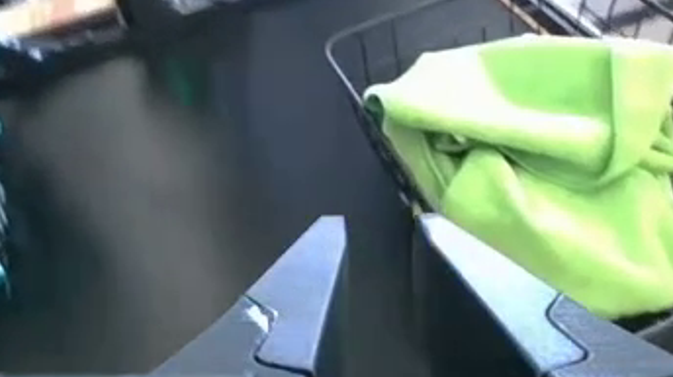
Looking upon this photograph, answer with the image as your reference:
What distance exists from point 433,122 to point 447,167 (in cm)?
3.1

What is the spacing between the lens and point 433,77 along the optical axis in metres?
0.428

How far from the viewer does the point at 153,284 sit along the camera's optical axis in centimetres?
49.1

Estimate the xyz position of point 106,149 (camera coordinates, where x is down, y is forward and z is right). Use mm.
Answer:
(-38, 603, -219)

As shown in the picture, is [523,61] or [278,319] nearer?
[278,319]

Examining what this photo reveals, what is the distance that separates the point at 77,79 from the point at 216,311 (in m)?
0.365

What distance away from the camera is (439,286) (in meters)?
0.088

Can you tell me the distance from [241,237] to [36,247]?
0.179 metres

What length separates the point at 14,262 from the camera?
0.527 m

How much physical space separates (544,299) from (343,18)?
0.651 meters

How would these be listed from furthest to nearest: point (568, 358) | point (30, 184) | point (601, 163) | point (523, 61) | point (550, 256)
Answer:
1. point (30, 184)
2. point (523, 61)
3. point (601, 163)
4. point (550, 256)
5. point (568, 358)

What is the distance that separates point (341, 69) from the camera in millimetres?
620

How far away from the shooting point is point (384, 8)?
2.268ft

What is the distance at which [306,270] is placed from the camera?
83mm

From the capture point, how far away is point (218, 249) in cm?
50.4

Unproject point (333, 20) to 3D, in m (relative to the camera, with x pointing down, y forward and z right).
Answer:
(-0.186, 0.692, -0.003)

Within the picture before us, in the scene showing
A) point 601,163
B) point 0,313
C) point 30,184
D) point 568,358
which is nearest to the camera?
point 568,358

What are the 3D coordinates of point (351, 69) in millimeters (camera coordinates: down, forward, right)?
(-120, 627, 14)

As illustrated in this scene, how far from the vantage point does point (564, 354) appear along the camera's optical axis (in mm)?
62

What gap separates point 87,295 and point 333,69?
0.309 metres

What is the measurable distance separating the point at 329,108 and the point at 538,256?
0.294m

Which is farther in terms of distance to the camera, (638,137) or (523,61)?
(523,61)
